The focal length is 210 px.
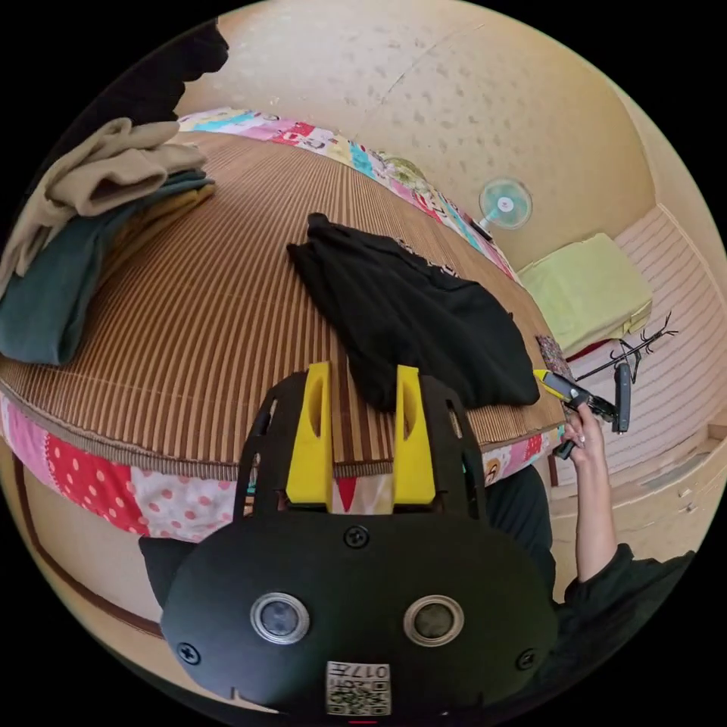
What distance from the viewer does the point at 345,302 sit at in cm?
22.5

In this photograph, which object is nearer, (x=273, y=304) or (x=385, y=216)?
(x=273, y=304)

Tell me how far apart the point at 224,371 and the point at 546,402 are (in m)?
0.85

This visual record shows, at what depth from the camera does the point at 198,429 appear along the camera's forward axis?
0.13m

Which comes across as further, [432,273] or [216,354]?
[432,273]

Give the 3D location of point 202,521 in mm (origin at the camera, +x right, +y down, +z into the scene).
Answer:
(-136, 123, 117)

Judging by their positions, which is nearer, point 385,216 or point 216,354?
point 216,354

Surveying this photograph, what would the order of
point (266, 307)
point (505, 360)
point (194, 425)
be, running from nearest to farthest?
1. point (194, 425)
2. point (266, 307)
3. point (505, 360)

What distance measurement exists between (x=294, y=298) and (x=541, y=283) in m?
2.65

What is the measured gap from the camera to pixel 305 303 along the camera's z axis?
0.23m

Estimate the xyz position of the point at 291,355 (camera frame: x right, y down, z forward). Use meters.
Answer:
(-0.073, -0.015, 0.195)

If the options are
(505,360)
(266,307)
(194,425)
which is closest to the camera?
(194,425)

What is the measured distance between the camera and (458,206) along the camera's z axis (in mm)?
1374

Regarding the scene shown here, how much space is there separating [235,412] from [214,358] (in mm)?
52

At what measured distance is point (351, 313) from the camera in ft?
0.73

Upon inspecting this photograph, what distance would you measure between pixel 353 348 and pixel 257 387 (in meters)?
0.10

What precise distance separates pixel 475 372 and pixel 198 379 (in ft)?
1.09

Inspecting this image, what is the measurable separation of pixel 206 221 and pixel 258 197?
0.12m

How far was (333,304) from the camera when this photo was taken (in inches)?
8.98

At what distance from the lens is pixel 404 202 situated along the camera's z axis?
0.68 meters

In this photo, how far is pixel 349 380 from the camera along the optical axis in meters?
0.22

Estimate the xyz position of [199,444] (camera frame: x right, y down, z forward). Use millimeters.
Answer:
(-126, 55, 126)

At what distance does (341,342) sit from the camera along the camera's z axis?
0.752 ft
